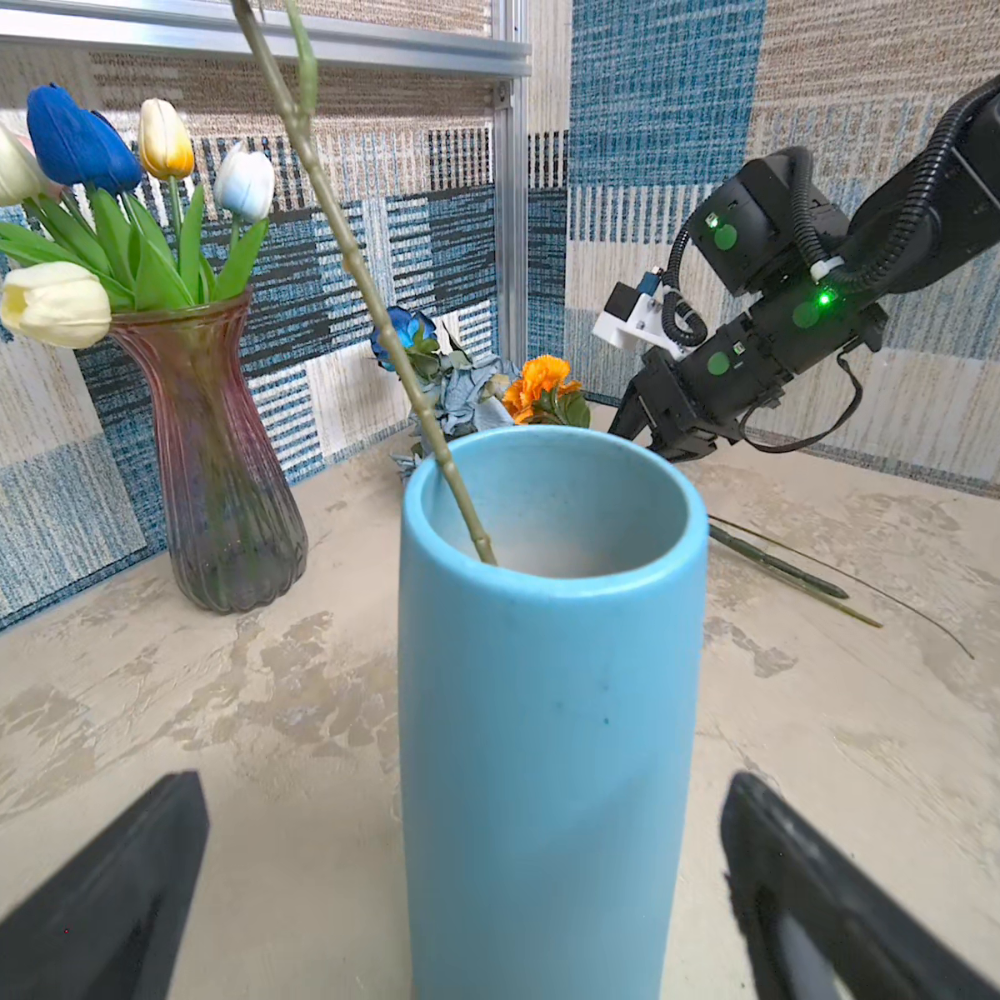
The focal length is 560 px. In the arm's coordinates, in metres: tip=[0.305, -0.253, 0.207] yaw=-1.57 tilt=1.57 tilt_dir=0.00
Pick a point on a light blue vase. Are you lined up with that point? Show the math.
Light blue vase: at (555, 691)
Spot straight below the gripper: below the picture
Error right in the picture ≈ 0.021 m
Error up in the picture ≈ 0.019 m
Picture right, in the arm's axes = (cos(yaw), sin(yaw)) = (cos(-1.57), sin(-1.57)) = (0.001, -1.000)
Picture up, in the arm's axes = (-sin(yaw), cos(yaw)) = (1.000, 0.001)
Move = error right × picture right + error up × picture up = 0.021 × (0.001, -1.000) + 0.019 × (1.000, 0.001) = (0.019, -0.021) m
Goal = tip + move = (0.305, -0.253) + (0.019, -0.021) = (0.324, -0.274) m
Distance to move = √(0.019² + (-0.021)²) = 0.028 m
Lined up (within 0.02 m)? 0.028 ≥ 0.02, so no
